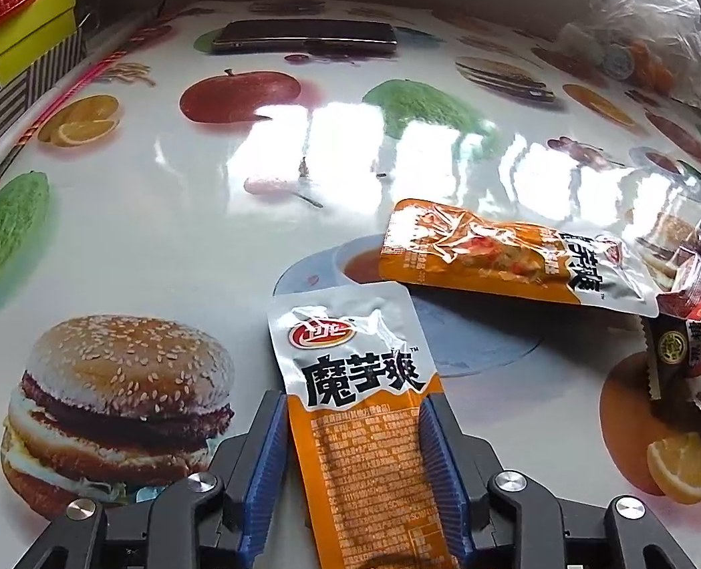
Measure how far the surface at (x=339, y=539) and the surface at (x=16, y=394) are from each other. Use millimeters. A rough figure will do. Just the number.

131

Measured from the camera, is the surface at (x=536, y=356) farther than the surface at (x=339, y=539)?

yes

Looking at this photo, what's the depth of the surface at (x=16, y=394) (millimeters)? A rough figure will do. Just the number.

116

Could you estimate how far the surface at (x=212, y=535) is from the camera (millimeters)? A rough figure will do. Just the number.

65

